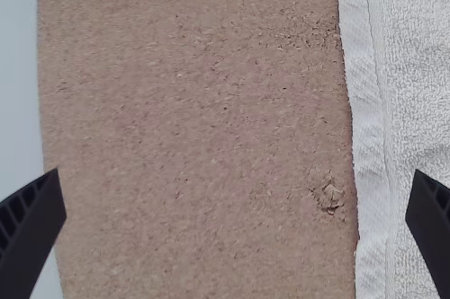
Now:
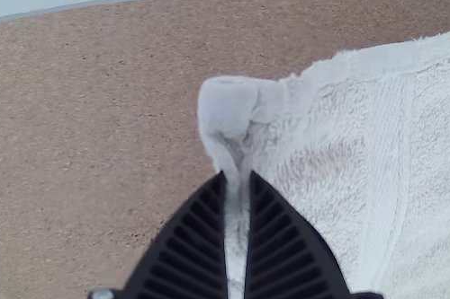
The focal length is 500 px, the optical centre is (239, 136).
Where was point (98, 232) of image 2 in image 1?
[245, 35]
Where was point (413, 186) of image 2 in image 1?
out of view
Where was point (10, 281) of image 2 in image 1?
[126, 108]
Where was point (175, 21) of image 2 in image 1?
out of view
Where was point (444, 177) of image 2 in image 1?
out of view
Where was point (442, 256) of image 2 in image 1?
out of view
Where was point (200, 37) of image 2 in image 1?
out of view
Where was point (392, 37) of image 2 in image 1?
out of view
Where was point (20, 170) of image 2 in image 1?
out of view
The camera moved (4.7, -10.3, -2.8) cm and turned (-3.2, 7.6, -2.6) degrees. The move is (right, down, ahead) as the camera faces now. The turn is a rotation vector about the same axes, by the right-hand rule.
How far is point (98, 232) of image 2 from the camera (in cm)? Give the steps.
Same point in image 1: (245, 35)
Lens distortion: too large to triangulate
Depth by eye ≈ 23.3 cm
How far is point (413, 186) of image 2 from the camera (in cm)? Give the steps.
Same point in image 1: out of view, so can't triangulate
Depth by eye ≈ 17.8 cm
